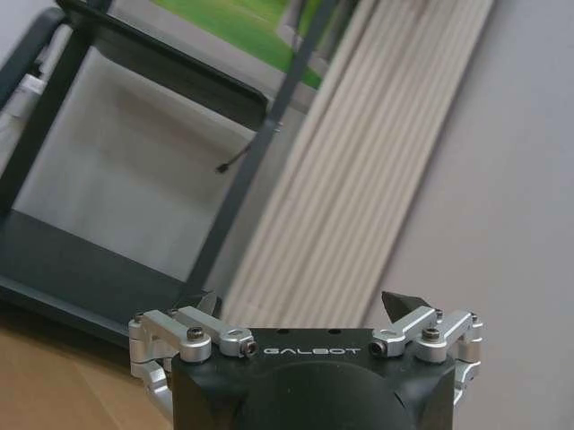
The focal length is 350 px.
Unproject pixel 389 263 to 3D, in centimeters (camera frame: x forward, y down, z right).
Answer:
(98.1, 12.8, 30.1)

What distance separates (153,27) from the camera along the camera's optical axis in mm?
995

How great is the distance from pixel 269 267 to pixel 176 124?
494 millimetres

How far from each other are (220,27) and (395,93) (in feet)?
1.779

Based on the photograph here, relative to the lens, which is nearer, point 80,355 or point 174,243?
point 80,355

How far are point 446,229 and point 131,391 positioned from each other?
0.739 m

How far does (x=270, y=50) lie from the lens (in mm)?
1044

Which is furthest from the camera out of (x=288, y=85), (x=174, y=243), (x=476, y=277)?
(x=174, y=243)

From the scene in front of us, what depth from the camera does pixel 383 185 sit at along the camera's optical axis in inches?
37.70

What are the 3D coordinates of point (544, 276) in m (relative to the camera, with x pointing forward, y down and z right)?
(0.575, 0.097, 0.435)

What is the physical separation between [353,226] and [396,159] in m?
0.220

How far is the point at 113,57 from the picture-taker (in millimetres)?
893

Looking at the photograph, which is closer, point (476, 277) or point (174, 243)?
point (476, 277)

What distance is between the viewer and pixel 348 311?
95.3 cm

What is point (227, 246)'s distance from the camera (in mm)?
1040

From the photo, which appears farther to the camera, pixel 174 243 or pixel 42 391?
pixel 174 243

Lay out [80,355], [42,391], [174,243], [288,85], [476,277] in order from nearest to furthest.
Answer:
[42,391] → [80,355] → [476,277] → [288,85] → [174,243]

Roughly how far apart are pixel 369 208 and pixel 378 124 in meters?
0.231

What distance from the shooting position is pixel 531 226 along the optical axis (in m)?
0.636

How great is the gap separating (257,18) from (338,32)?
24.8cm

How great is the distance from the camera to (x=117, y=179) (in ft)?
3.283

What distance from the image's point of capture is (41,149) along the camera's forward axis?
0.883m

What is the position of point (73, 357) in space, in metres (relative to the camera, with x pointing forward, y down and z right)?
(0.586, 0.236, -0.350)
